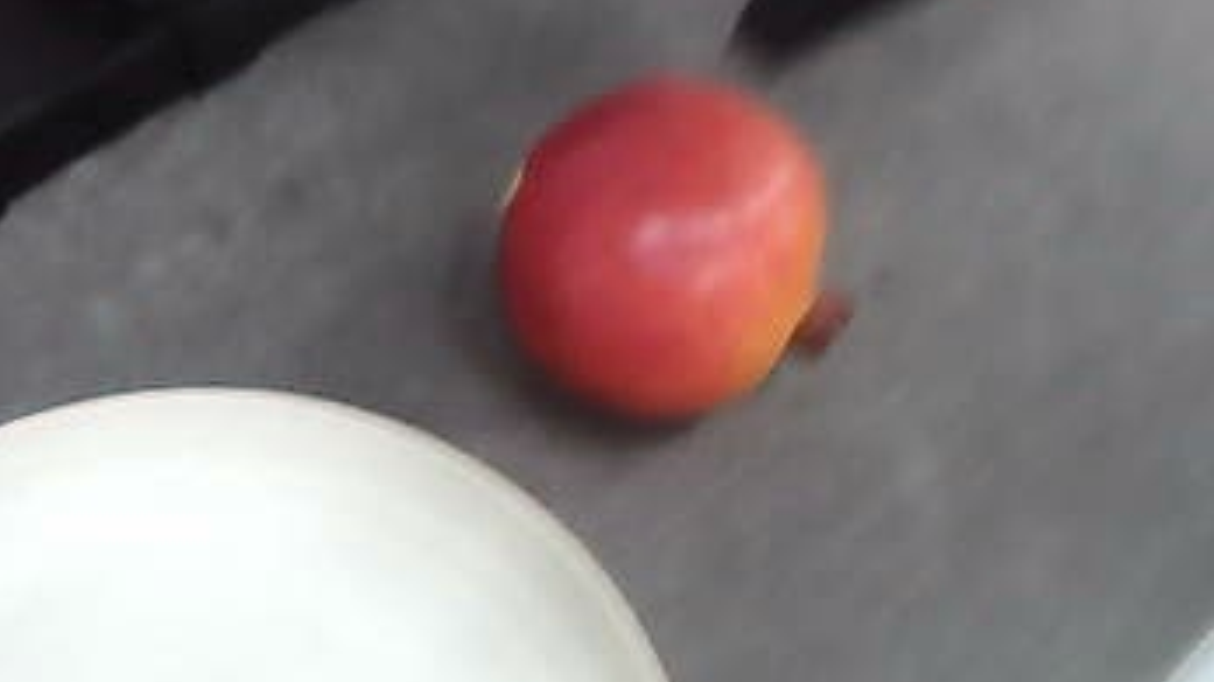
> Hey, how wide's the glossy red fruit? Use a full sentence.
For the glossy red fruit, the width is 8.4 centimetres.
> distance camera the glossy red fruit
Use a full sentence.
The estimated depth of the glossy red fruit from the camera is 37.0 centimetres.
